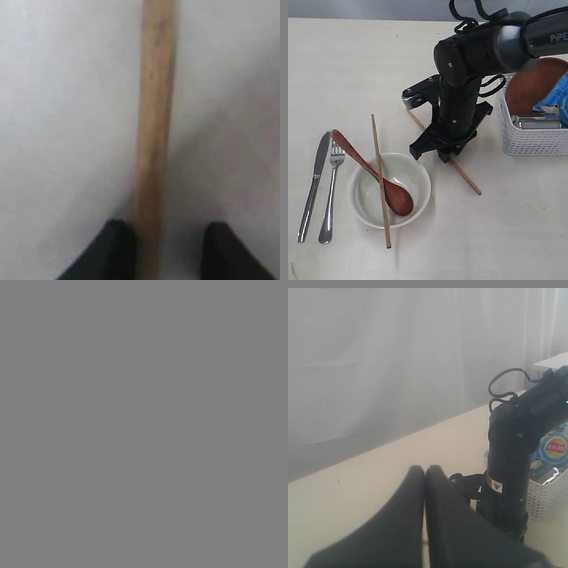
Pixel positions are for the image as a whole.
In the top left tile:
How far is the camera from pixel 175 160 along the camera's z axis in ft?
0.365

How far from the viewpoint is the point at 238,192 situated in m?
0.114

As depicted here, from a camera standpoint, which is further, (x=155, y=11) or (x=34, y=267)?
(x=34, y=267)

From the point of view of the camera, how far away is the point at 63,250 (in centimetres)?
12.0

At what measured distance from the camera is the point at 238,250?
0.325 ft

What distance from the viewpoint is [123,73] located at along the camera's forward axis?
0.104m

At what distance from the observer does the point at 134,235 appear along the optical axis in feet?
0.384

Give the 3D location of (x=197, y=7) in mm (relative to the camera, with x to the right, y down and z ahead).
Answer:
(13, -29, 99)

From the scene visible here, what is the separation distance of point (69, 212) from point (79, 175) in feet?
0.035

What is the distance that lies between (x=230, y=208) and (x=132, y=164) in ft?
0.091

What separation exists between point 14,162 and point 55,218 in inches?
0.71

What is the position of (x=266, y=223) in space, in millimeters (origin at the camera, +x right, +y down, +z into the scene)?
(33, 22, 116)

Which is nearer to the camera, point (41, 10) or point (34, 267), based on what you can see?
point (41, 10)

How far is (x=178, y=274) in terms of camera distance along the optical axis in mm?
122

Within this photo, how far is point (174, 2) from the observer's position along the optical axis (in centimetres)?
9.8

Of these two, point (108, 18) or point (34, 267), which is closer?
point (108, 18)

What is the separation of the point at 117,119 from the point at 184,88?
0.057 feet

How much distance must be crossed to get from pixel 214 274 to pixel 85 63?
5.7cm

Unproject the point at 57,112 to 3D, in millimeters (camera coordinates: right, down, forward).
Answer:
(-19, -6, 108)

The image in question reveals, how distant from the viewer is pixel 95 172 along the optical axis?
0.113 meters
